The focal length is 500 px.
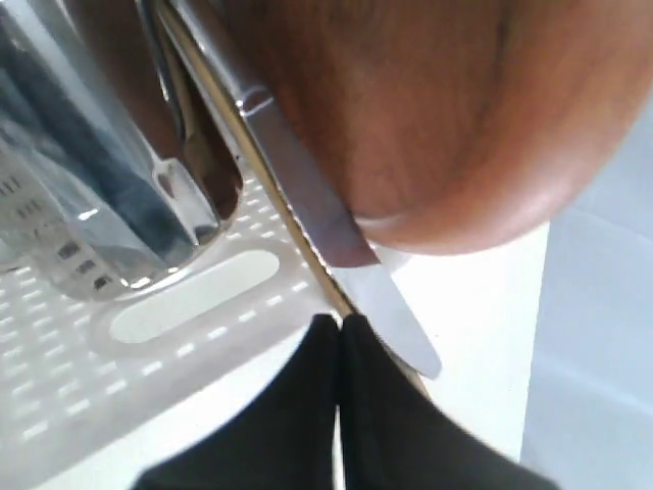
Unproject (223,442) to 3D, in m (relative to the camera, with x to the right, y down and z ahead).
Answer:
(-0.013, 0.028, 0.064)

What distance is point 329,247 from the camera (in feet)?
0.502

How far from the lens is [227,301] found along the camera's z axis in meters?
0.158

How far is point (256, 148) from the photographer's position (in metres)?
0.141

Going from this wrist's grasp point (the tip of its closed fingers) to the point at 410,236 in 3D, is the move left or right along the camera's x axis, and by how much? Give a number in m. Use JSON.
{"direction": "right", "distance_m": 0.022}

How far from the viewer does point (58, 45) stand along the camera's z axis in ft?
0.360

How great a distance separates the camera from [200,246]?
149 mm

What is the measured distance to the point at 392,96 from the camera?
0.402 ft

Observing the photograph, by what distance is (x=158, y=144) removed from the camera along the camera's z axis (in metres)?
0.132

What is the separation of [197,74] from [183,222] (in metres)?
0.041

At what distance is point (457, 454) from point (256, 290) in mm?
106

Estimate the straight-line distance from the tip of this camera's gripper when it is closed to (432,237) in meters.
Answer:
0.042

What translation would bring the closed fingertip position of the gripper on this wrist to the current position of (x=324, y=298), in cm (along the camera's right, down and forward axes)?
(-0.2, -1.0, 4.0)

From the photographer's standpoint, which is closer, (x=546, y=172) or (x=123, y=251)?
(x=546, y=172)

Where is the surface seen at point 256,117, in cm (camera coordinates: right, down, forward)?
(-1.9, -3.0, 13.9)

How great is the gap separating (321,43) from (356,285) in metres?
0.072

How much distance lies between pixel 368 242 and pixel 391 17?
0.070m

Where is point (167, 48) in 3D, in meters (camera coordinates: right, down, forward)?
(-0.040, -0.044, 0.127)

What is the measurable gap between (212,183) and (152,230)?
0.071 feet

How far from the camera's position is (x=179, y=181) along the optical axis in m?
0.138

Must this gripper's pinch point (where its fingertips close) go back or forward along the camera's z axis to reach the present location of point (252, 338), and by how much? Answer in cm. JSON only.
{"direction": "forward", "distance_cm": 2.7}

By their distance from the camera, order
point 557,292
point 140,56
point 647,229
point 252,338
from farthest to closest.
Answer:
point 557,292, point 647,229, point 252,338, point 140,56

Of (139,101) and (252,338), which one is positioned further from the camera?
(252,338)

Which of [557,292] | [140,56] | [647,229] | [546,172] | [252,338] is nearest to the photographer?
[546,172]

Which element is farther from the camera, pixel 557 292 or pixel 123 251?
pixel 557 292

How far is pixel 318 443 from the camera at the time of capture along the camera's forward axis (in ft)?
0.212

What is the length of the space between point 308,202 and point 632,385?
0.767 metres
